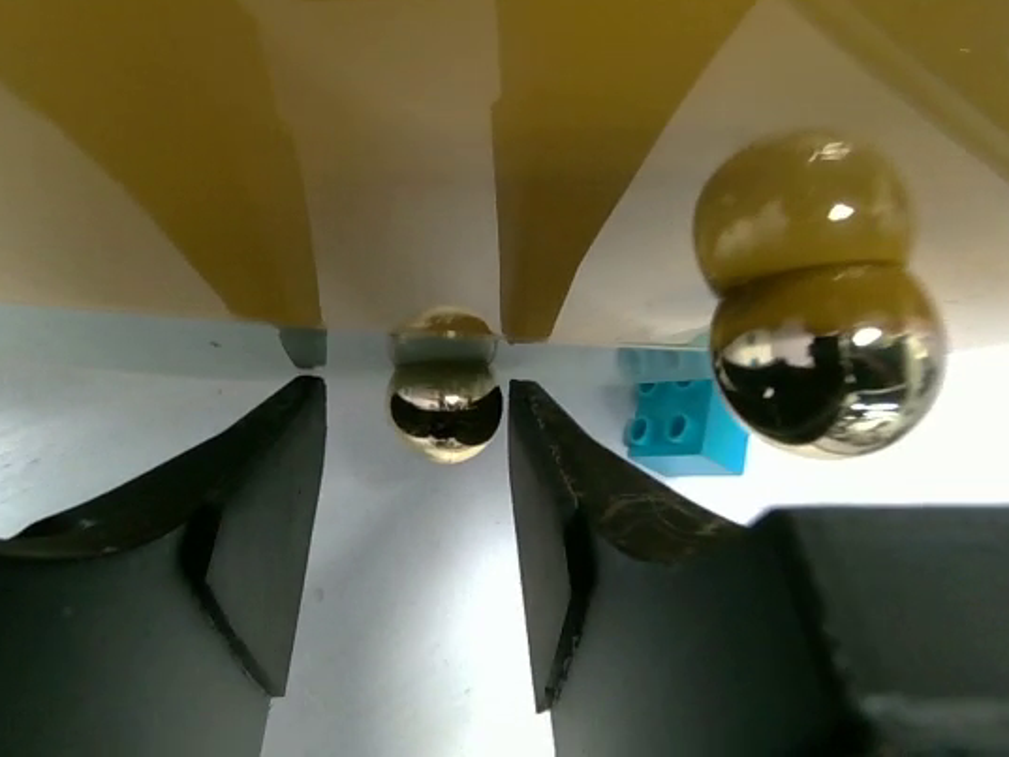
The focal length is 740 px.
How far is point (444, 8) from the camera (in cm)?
5.4
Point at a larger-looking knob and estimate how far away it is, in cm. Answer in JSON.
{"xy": [823, 348], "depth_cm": 7.3}
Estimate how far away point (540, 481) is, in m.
0.106
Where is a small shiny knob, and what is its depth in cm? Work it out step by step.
Position in the image: (446, 399)
Edges: (389, 413), (500, 413)
Span in pixels = 500 - 389 = 111 px
Actual span ~ 2.1 cm
Distance = focal length * actual span / span in pixels = 740 * 2.1 / 111 = 14.0 cm
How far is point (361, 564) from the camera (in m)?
0.191
